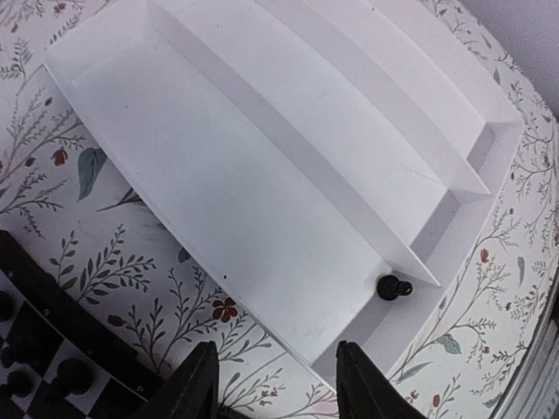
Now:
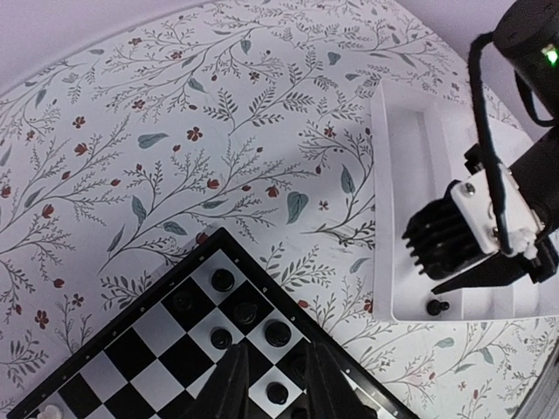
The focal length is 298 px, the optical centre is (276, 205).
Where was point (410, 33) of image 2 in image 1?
out of view
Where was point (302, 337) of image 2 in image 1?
[110, 378]
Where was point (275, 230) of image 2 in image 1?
[64, 214]
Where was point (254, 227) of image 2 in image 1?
[39, 216]
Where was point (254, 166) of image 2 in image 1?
[40, 127]
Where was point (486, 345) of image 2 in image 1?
[448, 330]
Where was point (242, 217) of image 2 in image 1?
[26, 205]
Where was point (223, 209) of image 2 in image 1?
[6, 200]
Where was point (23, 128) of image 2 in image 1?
out of view
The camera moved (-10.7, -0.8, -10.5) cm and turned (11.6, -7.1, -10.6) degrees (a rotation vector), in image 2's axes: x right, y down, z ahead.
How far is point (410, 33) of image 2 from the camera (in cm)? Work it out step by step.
In image 1: out of view, so can't triangulate
Estimated depth: about 43.2 cm
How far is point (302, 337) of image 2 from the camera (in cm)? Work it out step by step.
In image 1: (110, 378)
Lens distortion: too large to triangulate
Estimated depth: about 21.5 cm
